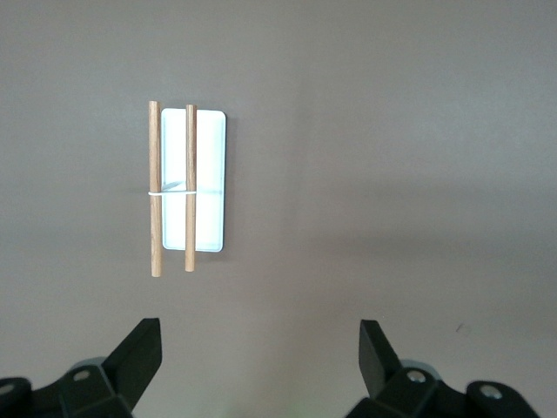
The actual distance between the point at (141, 309) and the point at (94, 159) is close to twenty-eight centimetres.
The z-distance from the camera to the point at (345, 147) is fifty-seven centimetres.
The point at (337, 157) lies at a distance from the point at (345, 37) of about nineteen centimetres.
The point at (345, 37) appears at a camera distance of fifty-four centimetres.
The picture puts the point at (337, 157) at a depth of fifty-seven centimetres.
The depth of the point at (141, 309) is sixty-three centimetres.
